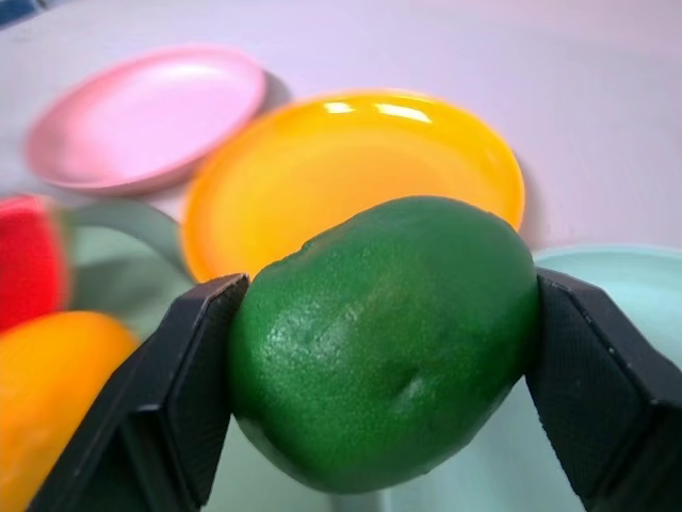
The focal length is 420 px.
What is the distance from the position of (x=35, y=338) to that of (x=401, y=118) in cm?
24.7

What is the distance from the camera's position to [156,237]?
0.852 ft

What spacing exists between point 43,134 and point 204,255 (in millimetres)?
224

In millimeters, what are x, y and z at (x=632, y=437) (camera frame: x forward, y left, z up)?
(60, -43, -27)

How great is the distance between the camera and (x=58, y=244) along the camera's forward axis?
19.0 centimetres

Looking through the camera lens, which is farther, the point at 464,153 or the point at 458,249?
the point at 464,153

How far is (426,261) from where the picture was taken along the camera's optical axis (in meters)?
0.078

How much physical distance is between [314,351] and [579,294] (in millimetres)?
49

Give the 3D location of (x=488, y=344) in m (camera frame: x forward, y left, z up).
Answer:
(0.076, -0.028, -0.016)

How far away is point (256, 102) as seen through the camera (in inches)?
13.02

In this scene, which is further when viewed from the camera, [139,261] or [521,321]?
[139,261]

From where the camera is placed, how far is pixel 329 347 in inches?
2.83

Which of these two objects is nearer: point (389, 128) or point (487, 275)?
point (487, 275)

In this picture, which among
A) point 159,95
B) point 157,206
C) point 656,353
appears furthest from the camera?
point 159,95

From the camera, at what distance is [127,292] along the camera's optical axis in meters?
0.232

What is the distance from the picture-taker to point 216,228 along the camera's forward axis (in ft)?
0.820

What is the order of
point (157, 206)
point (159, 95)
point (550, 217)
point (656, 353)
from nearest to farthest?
point (656, 353) → point (550, 217) → point (157, 206) → point (159, 95)

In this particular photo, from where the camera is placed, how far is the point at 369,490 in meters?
0.077

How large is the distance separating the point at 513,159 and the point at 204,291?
8.34 inches

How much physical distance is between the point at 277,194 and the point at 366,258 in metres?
0.200

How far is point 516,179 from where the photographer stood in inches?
9.12

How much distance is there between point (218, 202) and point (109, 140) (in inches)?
6.19

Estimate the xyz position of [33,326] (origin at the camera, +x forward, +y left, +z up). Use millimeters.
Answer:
(162, 118, -28)
